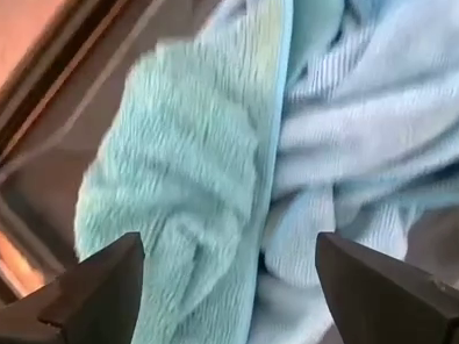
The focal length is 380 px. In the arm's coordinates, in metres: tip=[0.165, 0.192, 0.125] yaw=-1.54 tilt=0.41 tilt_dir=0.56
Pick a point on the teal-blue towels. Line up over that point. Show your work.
Teal-blue towels: pixel (288, 163)
Going straight down, the gripper lands at: (251, 231)
Gap right in the picture ≈ 0.017 m
Gap up in the picture ≈ 0.031 m
Picture right, in the arm's axes = (cos(yaw), sin(yaw)) = (cos(-1.54), sin(-1.54)) = (0.031, -1.000)
Picture up, in the arm's axes = (-sin(yaw), cos(yaw)) = (1.000, 0.031)
Move = gap right · picture right + gap up · picture up = 0.017 · (0.031, -1.000) + 0.031 · (1.000, 0.031) = (0.032, -0.016) m
Target = tip + move = (0.165, 0.192) + (0.032, -0.016) = (0.197, 0.176) m
Length of the move = √(0.032² + (-0.016)²) = 0.036 m
Lined up to begin with (within 0.02 m)? 0.036 ≥ 0.02, so no
